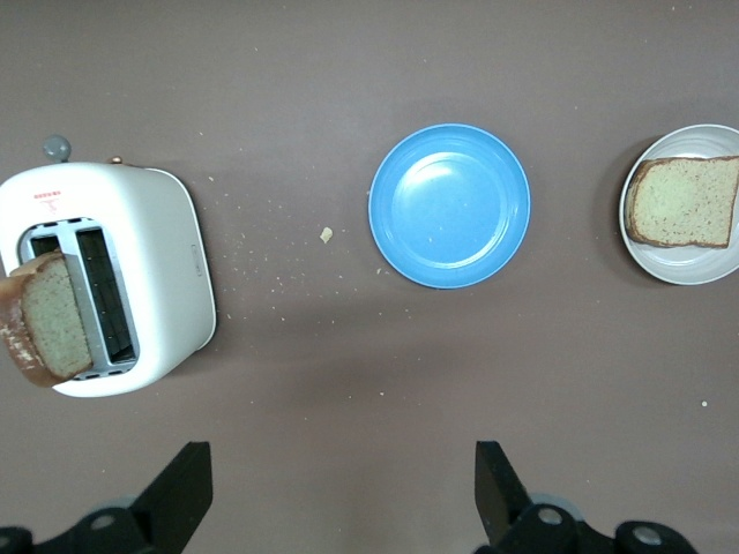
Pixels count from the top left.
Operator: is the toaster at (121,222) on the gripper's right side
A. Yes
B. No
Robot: B
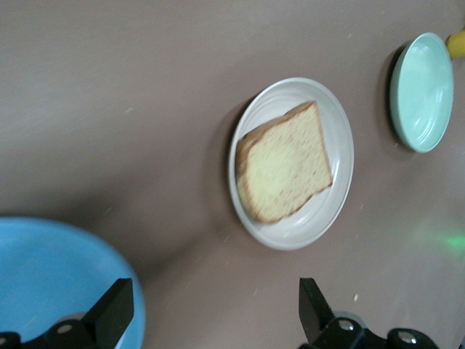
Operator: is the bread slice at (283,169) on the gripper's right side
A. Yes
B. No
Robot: A
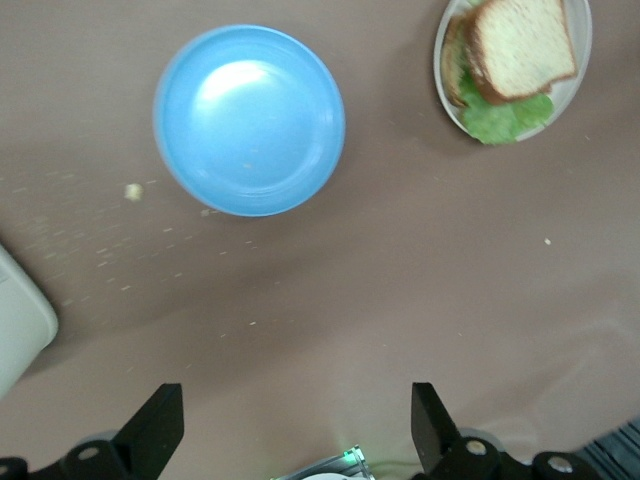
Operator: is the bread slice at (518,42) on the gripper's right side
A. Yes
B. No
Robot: A
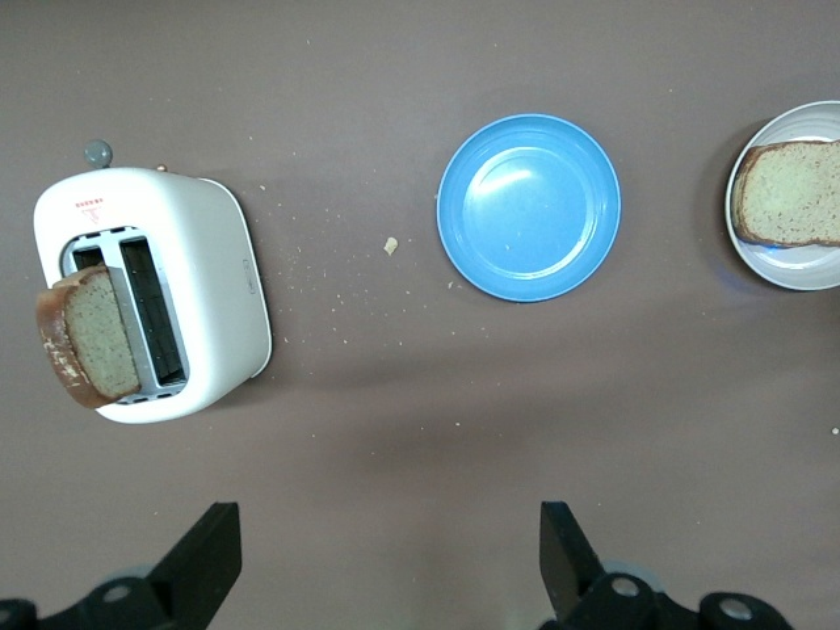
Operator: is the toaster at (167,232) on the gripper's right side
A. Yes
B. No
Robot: B
